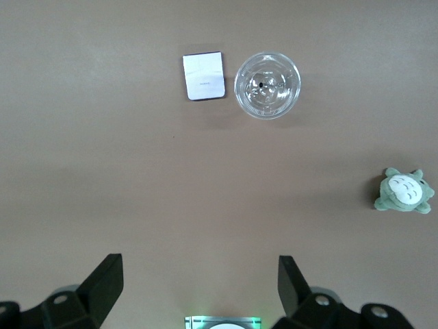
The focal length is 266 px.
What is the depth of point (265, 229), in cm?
60.9
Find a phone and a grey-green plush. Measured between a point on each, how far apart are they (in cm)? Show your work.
Phone: pixel (204, 75), depth ≈ 52.1 cm
Grey-green plush: pixel (404, 192), depth ≈ 50.7 cm
Difference across the image ≈ 44.9 cm
Depth difference = 52.1 - 50.7 = 1.4 cm
Straight-line distance = √(difference across the image² + depth difference²) = √(44.9² + 1.4²) = 44.9 cm
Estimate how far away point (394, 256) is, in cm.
61.3
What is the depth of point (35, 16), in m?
0.515
